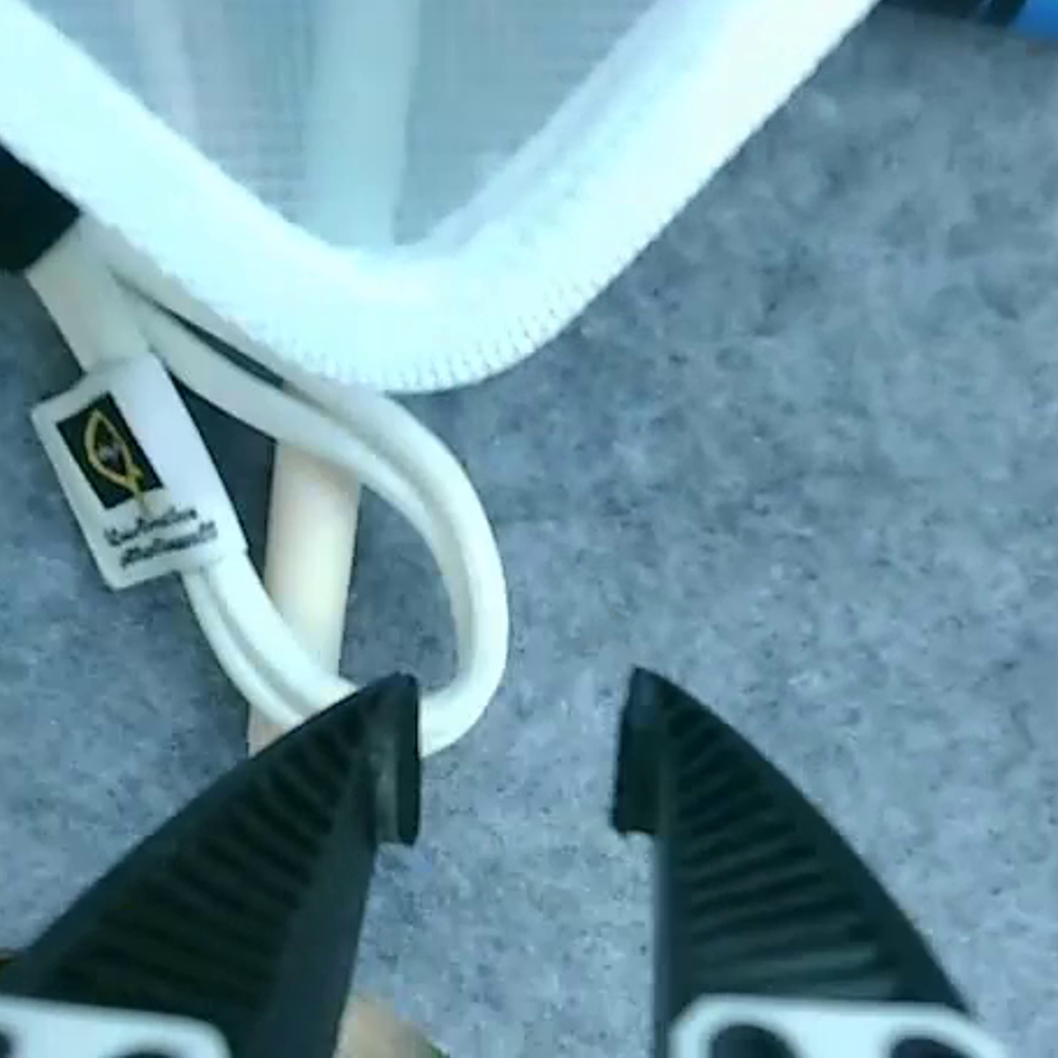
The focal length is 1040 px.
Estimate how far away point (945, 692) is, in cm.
16.3
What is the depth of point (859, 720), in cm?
16.4
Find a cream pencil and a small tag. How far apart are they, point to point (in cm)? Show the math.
Cream pencil: at (309, 558), depth ≈ 14.6 cm
Small tag: at (126, 499), depth ≈ 14.3 cm
Difference across the image ≈ 2.6 cm
Depth difference = 14.6 − 14.3 = 0.3 cm
Straight-line distance = √(difference across the image² + depth difference²) = √(2.6² + 0.3²) = 2.6 cm
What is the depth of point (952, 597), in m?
0.157
